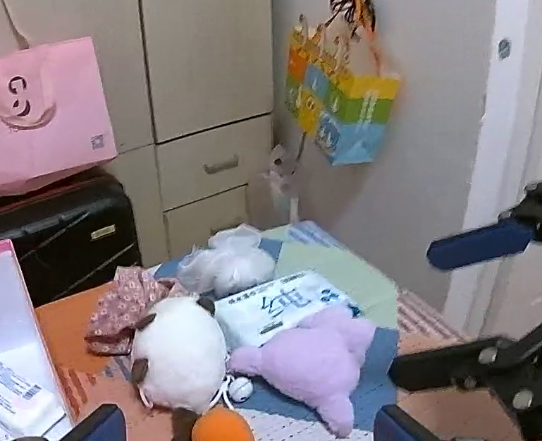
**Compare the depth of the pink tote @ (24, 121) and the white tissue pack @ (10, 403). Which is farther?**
Of the pair the pink tote @ (24, 121) and the white tissue pack @ (10, 403), the one farther out is the pink tote.

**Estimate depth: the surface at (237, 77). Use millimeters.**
The distance from the camera to the surface at (237, 77) is 1305 millimeters.

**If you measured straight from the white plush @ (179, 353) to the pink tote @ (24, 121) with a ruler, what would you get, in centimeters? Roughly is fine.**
The Euclidean distance from the white plush @ (179, 353) to the pink tote @ (24, 121) measures 74 centimeters.

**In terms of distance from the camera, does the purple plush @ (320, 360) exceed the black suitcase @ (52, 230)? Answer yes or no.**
no

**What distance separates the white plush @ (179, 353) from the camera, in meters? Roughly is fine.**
The z-distance from the camera to the white plush @ (179, 353) is 0.36 meters.

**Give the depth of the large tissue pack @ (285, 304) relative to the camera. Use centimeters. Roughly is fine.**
The distance between the lens and the large tissue pack @ (285, 304) is 46 centimeters.

